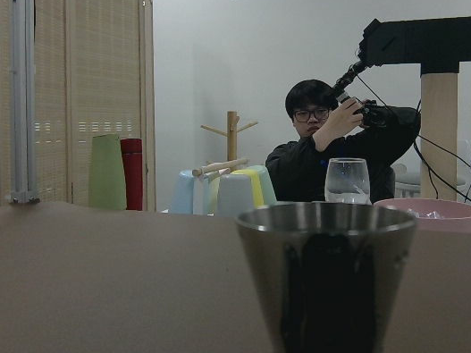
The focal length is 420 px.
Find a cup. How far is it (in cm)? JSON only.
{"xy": [346, 185], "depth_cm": 68.6}
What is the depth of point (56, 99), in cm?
149.4
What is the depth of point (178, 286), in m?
0.394
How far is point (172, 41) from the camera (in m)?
2.754
